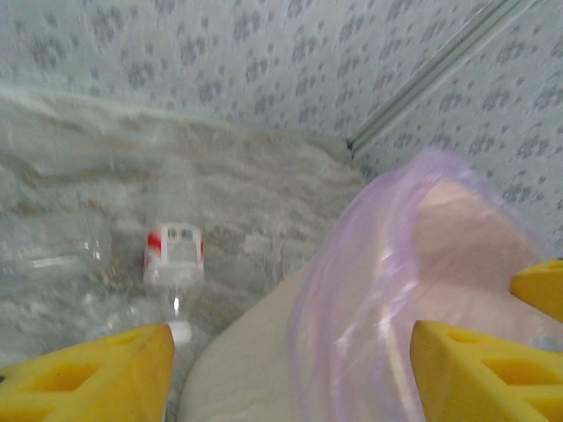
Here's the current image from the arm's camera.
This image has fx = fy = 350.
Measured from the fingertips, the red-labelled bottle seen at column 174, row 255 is 12in away.
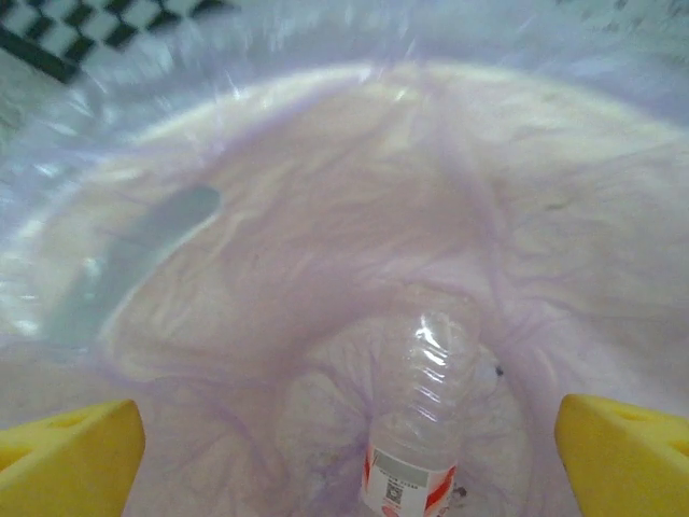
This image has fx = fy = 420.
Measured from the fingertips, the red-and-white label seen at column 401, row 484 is 9in away.
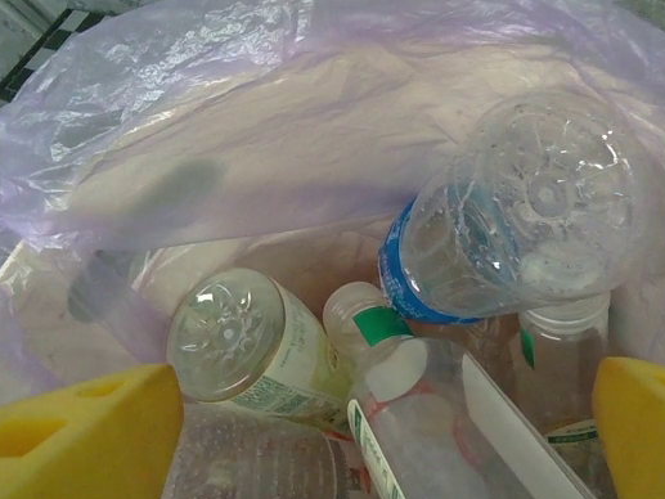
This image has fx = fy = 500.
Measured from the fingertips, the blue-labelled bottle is 3in away.
